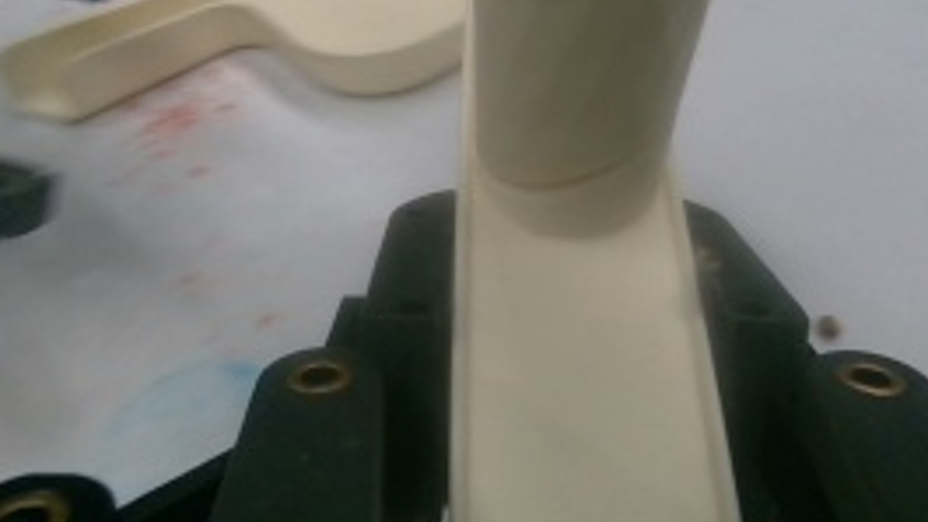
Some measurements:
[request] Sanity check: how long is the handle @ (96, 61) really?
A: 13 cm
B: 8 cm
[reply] B: 8 cm
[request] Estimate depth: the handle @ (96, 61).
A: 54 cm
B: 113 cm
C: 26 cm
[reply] C: 26 cm
